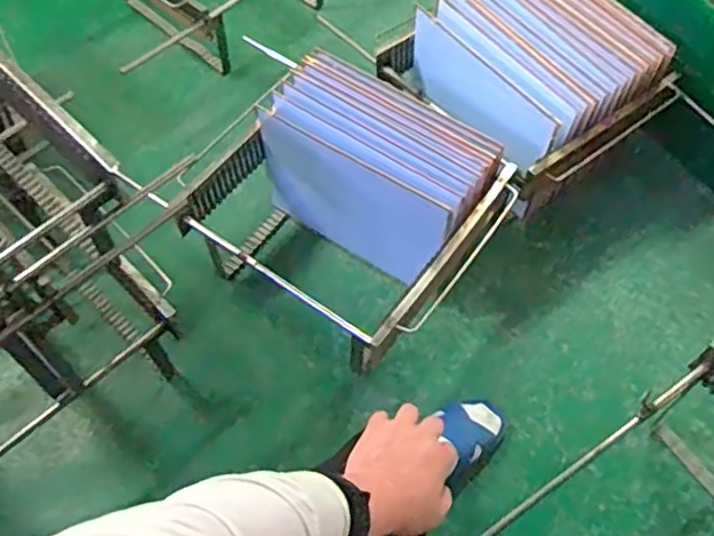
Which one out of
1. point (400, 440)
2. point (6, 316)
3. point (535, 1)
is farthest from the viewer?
point (535, 1)

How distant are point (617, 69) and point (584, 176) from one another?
0.315 m

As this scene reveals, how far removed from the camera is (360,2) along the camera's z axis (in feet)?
6.265

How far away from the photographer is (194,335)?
1364mm

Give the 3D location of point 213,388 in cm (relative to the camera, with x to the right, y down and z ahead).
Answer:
(-26.5, 22.1, 130.5)

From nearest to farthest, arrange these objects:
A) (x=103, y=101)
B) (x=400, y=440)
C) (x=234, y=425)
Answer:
(x=400, y=440), (x=234, y=425), (x=103, y=101)

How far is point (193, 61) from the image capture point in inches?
65.88

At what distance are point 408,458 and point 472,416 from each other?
0.567 meters

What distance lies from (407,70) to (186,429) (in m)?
0.873

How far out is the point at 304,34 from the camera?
1.728 metres

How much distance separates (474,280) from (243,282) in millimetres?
470

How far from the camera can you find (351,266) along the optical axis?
143.6 cm

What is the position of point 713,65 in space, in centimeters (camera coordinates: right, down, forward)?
(72.5, -41.1, 141.5)

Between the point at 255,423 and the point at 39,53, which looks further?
the point at 39,53

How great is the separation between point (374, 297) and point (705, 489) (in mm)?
683

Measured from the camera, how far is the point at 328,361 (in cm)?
134.2

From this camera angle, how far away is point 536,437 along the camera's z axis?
1260 mm

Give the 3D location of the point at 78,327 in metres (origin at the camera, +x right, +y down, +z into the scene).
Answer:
(-0.529, 0.112, 1.344)

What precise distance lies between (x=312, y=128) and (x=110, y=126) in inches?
27.87

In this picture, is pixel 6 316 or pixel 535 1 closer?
pixel 6 316

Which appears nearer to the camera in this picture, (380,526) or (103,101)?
(380,526)

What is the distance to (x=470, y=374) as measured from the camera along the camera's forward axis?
1319 millimetres

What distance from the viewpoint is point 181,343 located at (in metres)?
1.340
